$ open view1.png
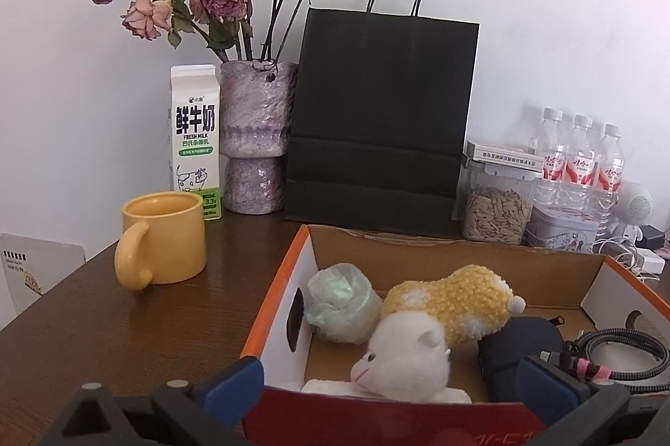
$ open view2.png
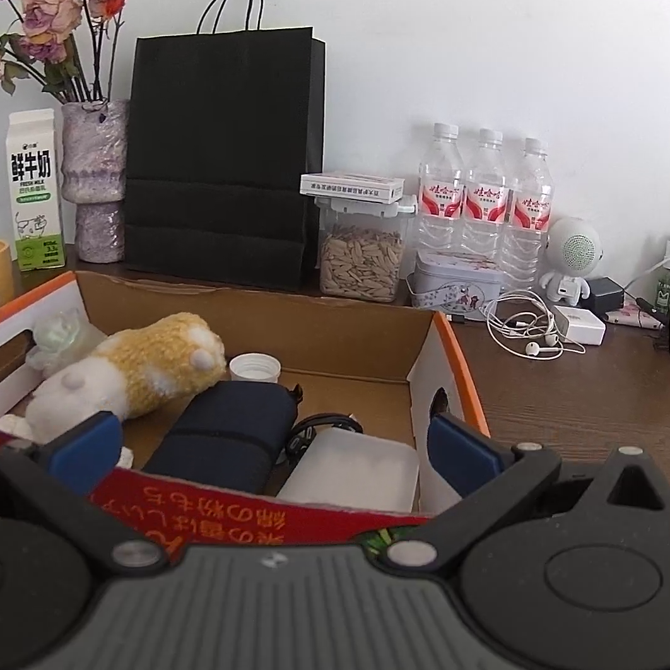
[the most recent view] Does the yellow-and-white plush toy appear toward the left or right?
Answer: left
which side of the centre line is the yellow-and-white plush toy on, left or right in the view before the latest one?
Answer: right
